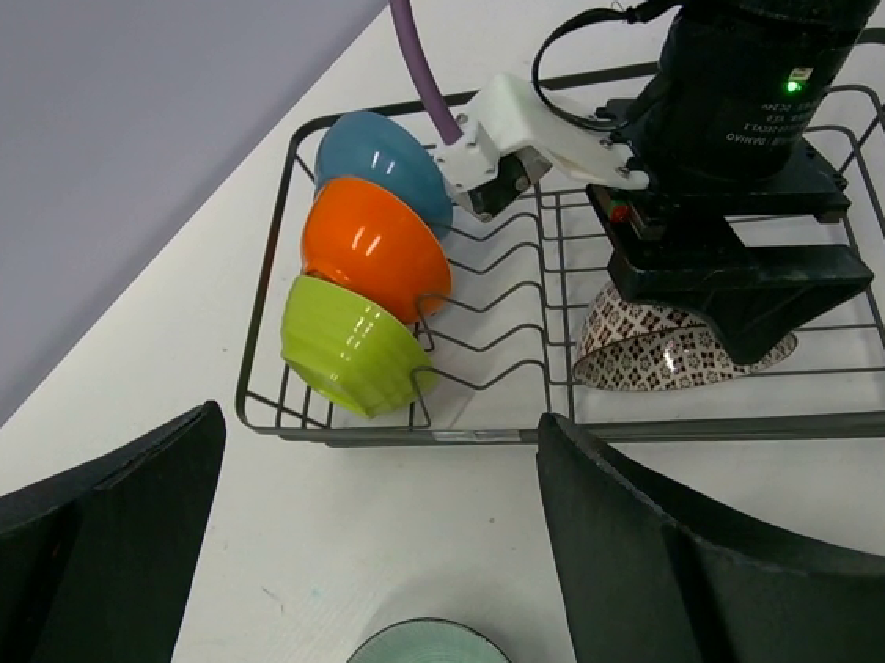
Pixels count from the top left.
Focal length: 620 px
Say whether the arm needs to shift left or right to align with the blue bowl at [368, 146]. Left.
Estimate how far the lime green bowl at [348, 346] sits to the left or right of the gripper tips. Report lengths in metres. I'd say 0.029m left.
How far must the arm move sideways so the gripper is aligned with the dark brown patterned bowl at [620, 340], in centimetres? 12.3cm right, approximately.
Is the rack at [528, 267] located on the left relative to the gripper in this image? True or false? false
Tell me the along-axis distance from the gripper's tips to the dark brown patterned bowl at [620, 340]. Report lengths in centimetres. Looks like 13.9cm.
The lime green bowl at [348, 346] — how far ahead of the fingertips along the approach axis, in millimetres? Roughly 152mm.
